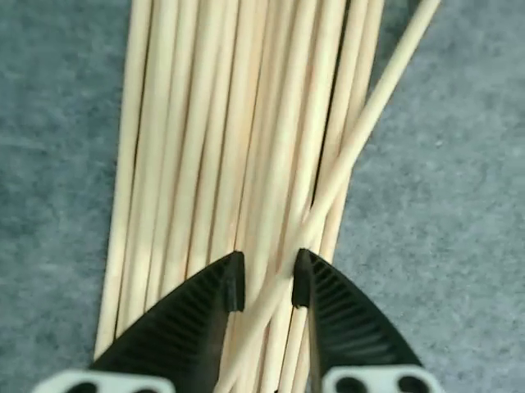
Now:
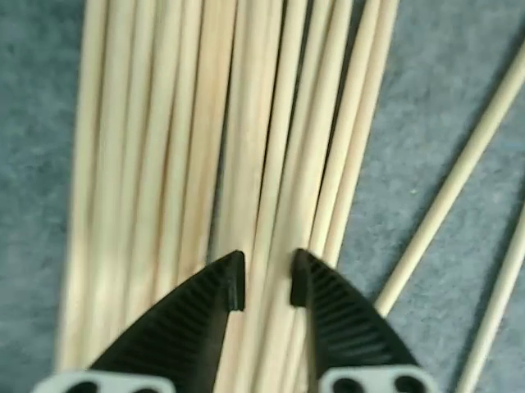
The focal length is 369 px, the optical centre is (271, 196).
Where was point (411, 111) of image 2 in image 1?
[437, 66]
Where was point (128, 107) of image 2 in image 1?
[174, 53]
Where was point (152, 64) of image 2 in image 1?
[198, 13]
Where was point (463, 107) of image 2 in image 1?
[484, 64]
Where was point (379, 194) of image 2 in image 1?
[406, 145]
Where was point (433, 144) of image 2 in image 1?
[457, 98]
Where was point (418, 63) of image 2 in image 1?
[443, 21]
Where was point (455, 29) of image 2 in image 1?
out of view
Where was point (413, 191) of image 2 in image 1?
[439, 143]
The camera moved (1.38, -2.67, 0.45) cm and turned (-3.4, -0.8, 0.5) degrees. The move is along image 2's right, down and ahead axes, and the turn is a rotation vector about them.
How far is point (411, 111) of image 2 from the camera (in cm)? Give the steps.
Same point in image 1: (437, 66)
Lens distortion: small
Without the rotation = (437, 66) rotated by (3.4, 0.8, -0.5) degrees = (446, 38)
Parallax in y = 38 - 111 = -73 px
Pixels from centre = 38 - 196 = -158 px
Depth = (focal length * move down - pixels from centre * move ahead) / parallax = (369 * (-2.67) - (-158) * 0.45) / (-73) = (-985.23 - (-71.1)) / (-73) = -914.13 / (-73) = 12.5 cm
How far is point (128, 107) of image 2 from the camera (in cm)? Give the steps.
Same point in image 1: (174, 53)
Lens distortion: small
Without the rotation = (174, 53) rotated by (3.4, 0.8, -0.5) degrees = (176, 29)
Parallax in y = 29 - 107 = -78 px
Pixels from centre = 29 - 196 = -167 px
Depth = (focal length * move down - pixels from centre * move ahead) / parallax = (369 * (-2.67) - (-167) * 0.45) / (-78) = (-985.23 - (-75.15)) / (-78) = -910.08 / (-78) = 11.7 cm
